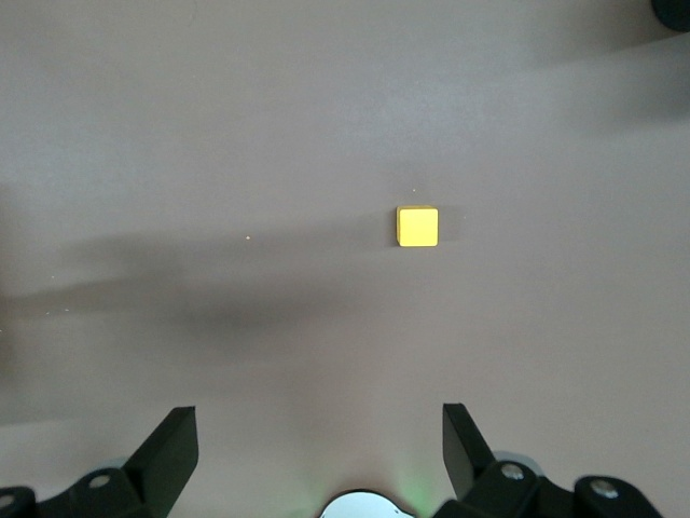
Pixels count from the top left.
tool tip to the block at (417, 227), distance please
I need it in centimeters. 40.6 cm
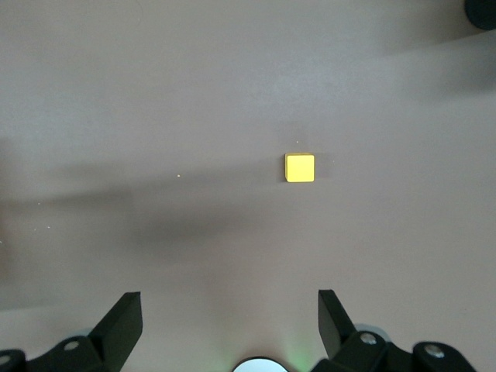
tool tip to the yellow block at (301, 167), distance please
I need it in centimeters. 40.9 cm
